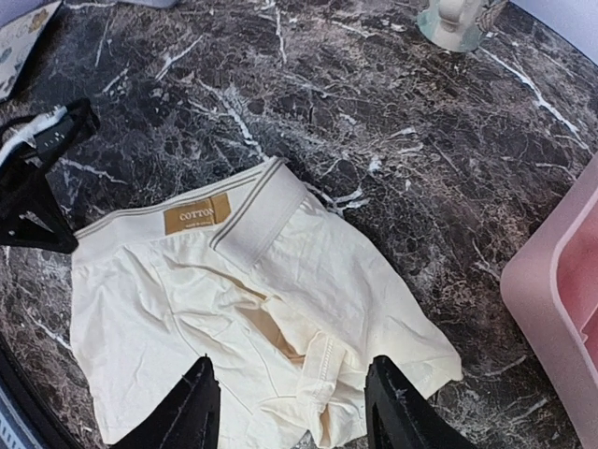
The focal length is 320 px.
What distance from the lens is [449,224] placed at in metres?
0.230

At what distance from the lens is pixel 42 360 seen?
9.41 inches

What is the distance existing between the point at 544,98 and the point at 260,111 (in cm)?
29.4

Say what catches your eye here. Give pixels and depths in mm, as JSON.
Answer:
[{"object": "underwear", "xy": [281, 271], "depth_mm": 221}]

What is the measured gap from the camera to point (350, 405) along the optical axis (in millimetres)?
203

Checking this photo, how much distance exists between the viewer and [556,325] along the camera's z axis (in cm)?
14.0

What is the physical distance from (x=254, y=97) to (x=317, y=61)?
0.229 ft

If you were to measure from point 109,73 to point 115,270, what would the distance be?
23.1 centimetres

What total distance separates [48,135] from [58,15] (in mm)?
405

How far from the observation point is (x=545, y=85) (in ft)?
0.808

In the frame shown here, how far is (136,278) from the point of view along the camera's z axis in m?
0.241

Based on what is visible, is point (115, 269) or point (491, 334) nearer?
point (491, 334)

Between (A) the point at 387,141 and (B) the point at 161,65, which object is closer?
(A) the point at 387,141

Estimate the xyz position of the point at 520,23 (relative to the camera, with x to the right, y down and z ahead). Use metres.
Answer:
(0.281, -0.244, 0.266)

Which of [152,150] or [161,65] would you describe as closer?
[152,150]

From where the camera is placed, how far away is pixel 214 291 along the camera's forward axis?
233mm

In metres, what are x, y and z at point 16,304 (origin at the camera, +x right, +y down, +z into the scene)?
(-0.302, 0.088, 0.255)

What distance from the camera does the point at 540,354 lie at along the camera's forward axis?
0.596 ft
